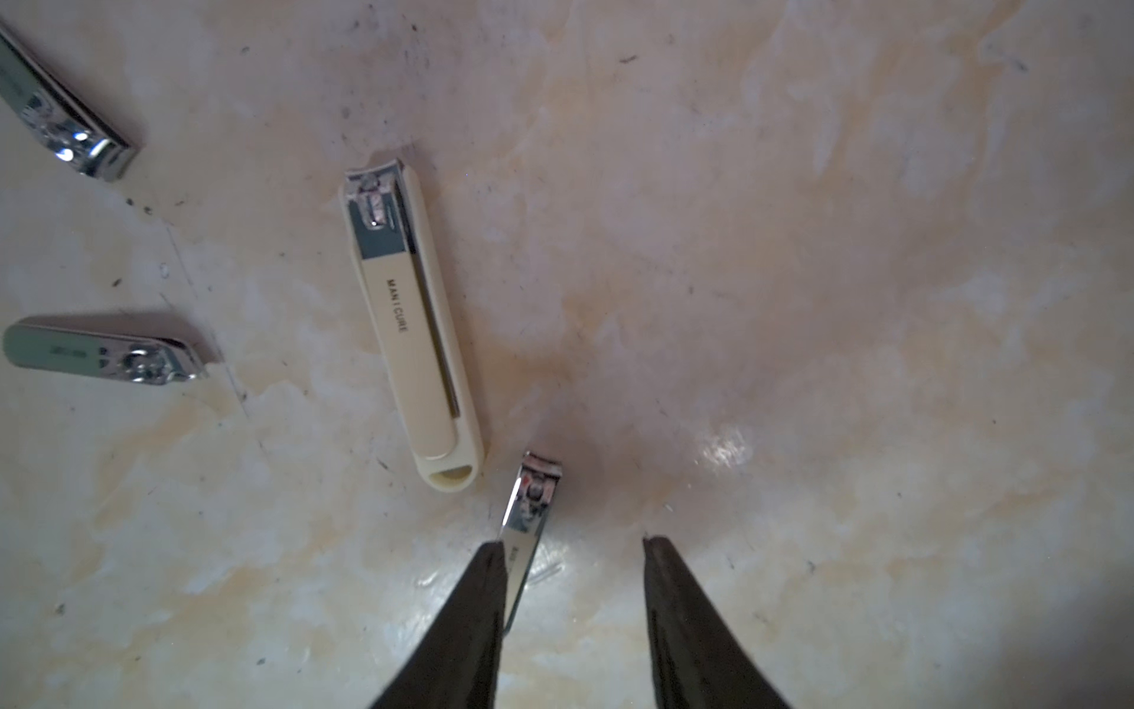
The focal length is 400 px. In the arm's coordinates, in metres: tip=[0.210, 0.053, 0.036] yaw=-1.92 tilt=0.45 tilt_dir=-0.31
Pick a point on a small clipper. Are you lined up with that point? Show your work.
Small clipper: at (384, 202)
Spot straight below the gripper: (571, 519)
Offset right in the picture ≈ -0.052 m
Offset up in the picture ≈ 0.088 m
Picture right, in the arm's axes = (cos(yaw), sin(yaw)) = (cos(-1.92), sin(-1.92)) = (-0.342, -0.940)
Picture up, in the arm's axes = (-sin(yaw), cos(yaw)) = (0.940, -0.342)
Move = offset right * picture right + offset up * picture up = -0.052 * (-0.342, -0.940) + 0.088 * (0.940, -0.342) = (0.101, 0.019) m
Target = tip + move = (0.210, 0.053) + (0.101, 0.019) = (0.311, 0.072) m
Distance to move = sqrt(0.101^2 + 0.019^2) = 0.103 m
Lined up (within 0.02 m)? 0.103 >= 0.02, so no
